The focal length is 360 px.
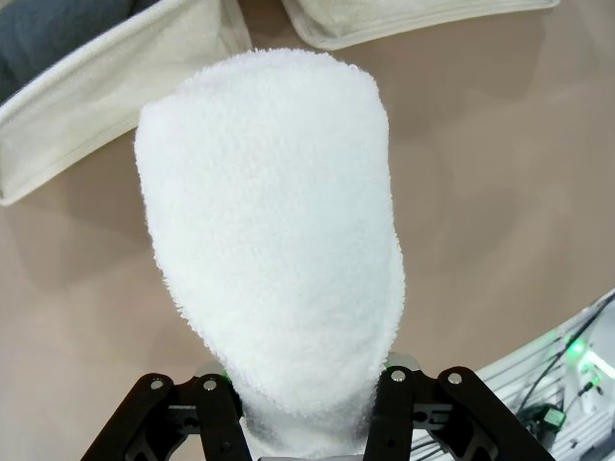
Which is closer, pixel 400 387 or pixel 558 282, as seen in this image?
pixel 400 387

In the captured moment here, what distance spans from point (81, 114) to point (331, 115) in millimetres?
200

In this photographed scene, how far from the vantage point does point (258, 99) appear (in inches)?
2.91

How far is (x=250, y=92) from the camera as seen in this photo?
0.243 feet

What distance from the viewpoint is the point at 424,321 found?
0.293m

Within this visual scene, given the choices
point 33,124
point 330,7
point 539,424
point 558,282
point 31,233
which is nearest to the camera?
point 33,124

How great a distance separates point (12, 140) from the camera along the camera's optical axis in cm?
16.5

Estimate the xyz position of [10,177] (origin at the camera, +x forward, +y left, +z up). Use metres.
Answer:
(0.216, 0.238, 0.043)

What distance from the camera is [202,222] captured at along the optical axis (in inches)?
3.04

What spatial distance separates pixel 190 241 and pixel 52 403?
37.9cm

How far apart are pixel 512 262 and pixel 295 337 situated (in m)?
0.279

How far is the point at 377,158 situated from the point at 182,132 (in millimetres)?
47

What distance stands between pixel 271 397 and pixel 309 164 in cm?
6.1

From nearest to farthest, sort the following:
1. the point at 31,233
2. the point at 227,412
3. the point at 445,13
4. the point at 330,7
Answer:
the point at 227,412, the point at 330,7, the point at 445,13, the point at 31,233

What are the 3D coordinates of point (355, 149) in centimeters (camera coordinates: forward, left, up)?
(8.2, -1.1, 1.9)

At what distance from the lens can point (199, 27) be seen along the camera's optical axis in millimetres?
163

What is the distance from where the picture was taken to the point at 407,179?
27.5 cm

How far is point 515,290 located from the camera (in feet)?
0.968

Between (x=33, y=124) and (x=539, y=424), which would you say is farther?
(x=539, y=424)

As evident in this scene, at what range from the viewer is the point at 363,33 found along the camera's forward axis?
0.793 feet

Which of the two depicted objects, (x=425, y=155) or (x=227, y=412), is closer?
(x=227, y=412)

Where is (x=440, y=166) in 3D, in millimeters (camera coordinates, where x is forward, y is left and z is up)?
(275, -108, 52)

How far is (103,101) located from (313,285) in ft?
0.658
